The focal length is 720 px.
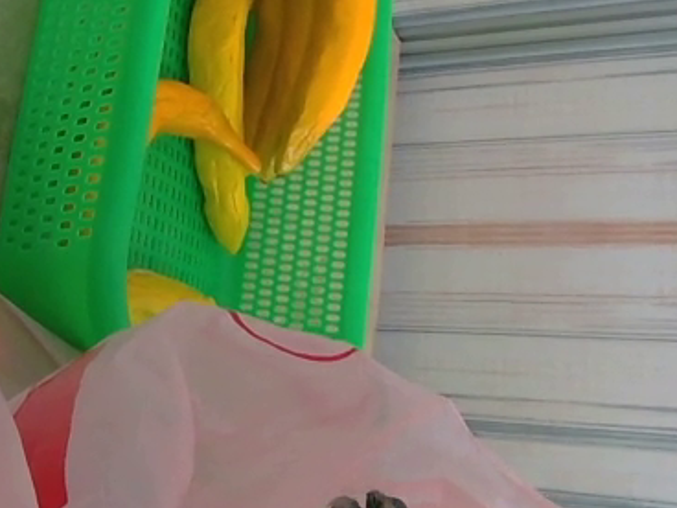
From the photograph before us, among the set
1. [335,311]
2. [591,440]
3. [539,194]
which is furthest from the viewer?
[539,194]

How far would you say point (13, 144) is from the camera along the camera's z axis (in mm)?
324

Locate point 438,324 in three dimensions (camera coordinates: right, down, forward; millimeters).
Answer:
(120, 85, 850)

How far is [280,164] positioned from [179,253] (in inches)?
3.27

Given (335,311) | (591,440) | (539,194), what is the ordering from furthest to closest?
1. (539,194)
2. (591,440)
3. (335,311)

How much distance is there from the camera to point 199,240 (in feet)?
1.53

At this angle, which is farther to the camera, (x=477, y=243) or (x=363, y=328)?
(x=477, y=243)

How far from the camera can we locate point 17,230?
305 millimetres

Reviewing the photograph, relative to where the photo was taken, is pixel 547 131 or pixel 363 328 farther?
pixel 547 131

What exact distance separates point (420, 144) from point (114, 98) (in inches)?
26.75

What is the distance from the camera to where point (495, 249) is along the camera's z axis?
0.85 metres

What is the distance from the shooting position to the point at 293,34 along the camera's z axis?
47.6 cm

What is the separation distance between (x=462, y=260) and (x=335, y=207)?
39.1cm

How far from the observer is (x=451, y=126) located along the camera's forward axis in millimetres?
906

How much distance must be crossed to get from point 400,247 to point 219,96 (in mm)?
485

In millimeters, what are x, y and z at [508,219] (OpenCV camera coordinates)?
(202, -40, 851)

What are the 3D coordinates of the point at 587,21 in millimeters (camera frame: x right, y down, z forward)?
(297, -276, 855)

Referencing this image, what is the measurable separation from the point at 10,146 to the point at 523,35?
0.70 meters

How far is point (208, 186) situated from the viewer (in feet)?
1.49

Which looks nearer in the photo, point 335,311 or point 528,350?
point 335,311

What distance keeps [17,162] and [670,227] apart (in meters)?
0.69

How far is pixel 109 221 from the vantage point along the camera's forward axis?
0.834 ft

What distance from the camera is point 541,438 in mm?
778
